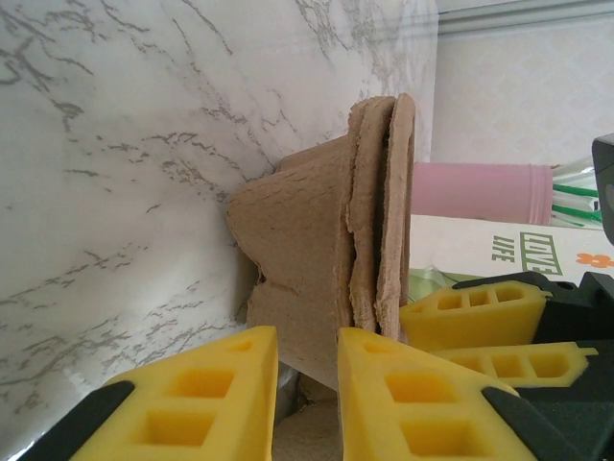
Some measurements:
distance from camera to point (539, 321) (centimeters) = 14.9
distance from camera to point (162, 217) (centimeters) = 10.3
dist point (525, 254) to point (539, 321) (centimeters) = 15.6
point (333, 111) depth (from camera) (centimeters) = 21.2
farthest of point (326, 60) and point (525, 254) = point (525, 254)
